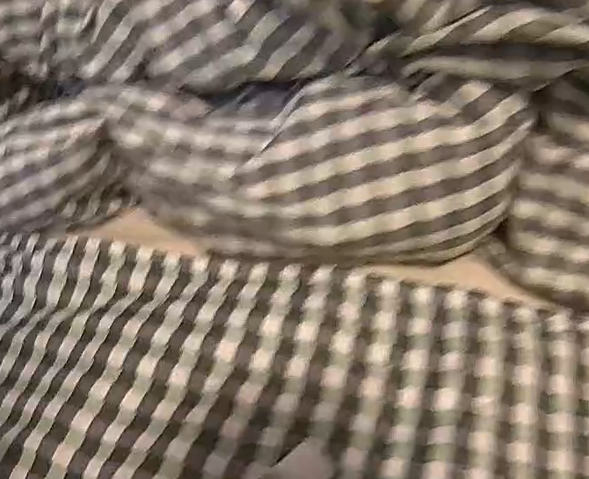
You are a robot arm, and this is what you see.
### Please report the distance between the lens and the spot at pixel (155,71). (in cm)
32.8

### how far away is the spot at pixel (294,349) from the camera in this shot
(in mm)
266

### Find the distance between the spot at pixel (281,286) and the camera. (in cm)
29.9

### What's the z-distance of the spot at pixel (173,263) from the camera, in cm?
32.5

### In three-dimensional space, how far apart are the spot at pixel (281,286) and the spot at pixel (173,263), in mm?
72

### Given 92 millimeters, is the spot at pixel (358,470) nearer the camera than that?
no

